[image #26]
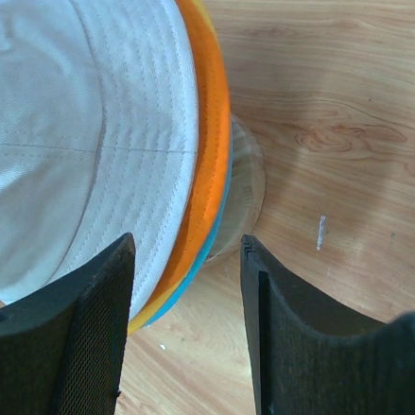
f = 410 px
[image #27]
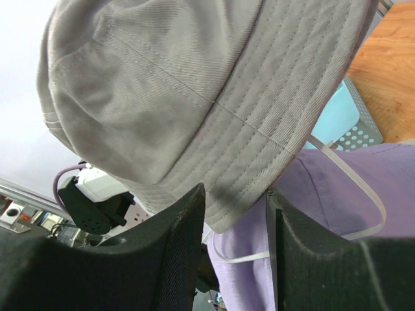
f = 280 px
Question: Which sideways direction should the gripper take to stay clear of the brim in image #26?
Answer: right

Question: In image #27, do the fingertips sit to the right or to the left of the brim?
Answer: left

